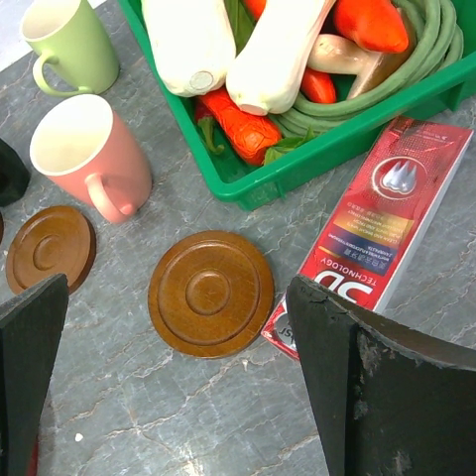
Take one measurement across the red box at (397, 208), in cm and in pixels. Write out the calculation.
True size ≈ 5.7 cm
Endpoints: (351, 183), (427, 225)
Size in pixels = √((427 - 351)² + (225 - 183)²) = 87 px
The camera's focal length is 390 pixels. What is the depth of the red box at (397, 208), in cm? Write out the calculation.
Depth = focal length · true size / size in pixels = 390 · 5.7 / 87 = 25.6 cm
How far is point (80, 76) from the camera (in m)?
0.46
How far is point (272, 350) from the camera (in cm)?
29.8
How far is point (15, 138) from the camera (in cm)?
52.5
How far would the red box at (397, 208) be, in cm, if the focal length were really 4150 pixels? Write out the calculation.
Depth = focal length · true size / size in pixels = 4150 · 5.7 / 87 = 271.9 cm
